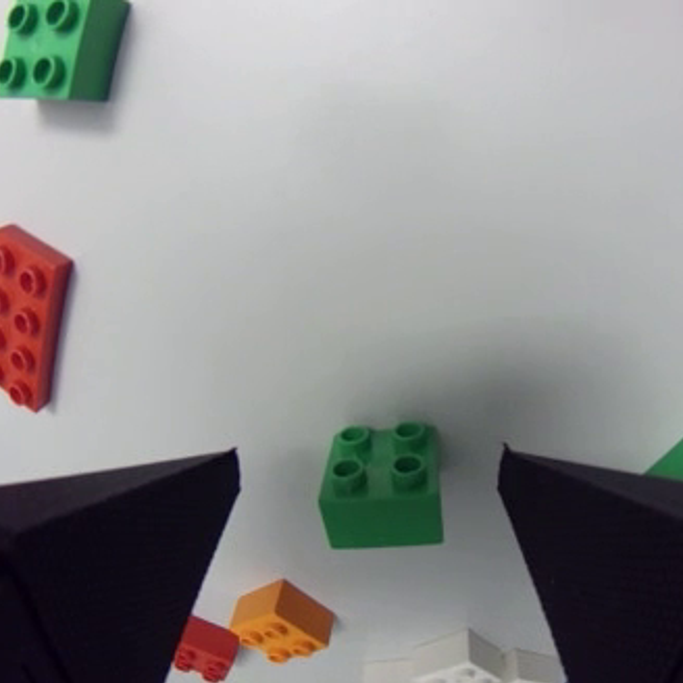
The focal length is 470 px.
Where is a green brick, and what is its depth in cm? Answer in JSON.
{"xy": [382, 484], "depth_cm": 12.0}
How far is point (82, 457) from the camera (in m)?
0.163
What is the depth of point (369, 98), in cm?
10.5
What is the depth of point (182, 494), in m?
0.080
